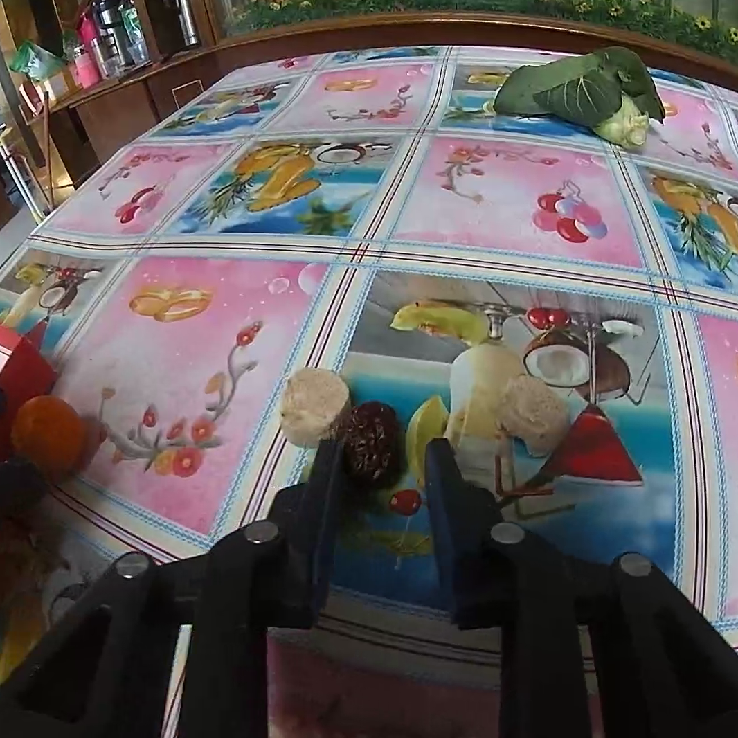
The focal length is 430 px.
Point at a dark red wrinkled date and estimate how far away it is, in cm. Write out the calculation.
Pixel: (372, 435)
Endpoints: (368, 402), (377, 489)
Apparent size = √((377 - 368)² + (489 - 402)²) = 87 px
Real size ≈ 2.6 cm
Depth = focal length · real size / apparent size = 430 · 2.6 / 87 = 12.9 cm
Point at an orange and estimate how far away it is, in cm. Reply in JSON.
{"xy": [48, 432], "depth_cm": 12.0}
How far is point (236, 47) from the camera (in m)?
0.998
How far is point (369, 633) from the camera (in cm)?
9.6
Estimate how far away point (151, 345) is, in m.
0.173
